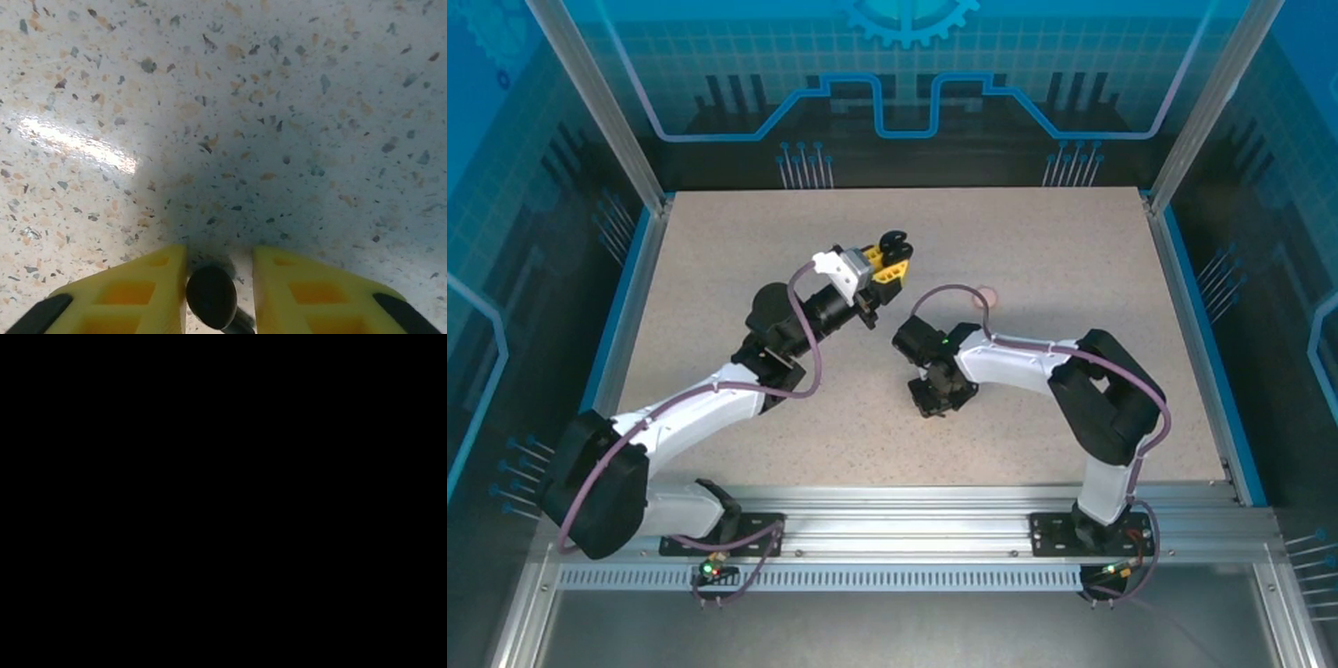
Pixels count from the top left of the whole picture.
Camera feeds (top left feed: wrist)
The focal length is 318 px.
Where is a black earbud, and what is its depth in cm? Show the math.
Position in the image: (212, 296)
Opposite edges: (195, 314), (236, 297)
Apparent span = √((236 - 195)² + (314 - 297)²) = 44 px
Physical span ≈ 1.2 cm
Depth = focal length · physical span / apparent span = 318 · 1.2 / 44 = 8.7 cm
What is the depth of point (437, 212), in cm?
8.3
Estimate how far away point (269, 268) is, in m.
0.075
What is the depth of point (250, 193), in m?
0.085
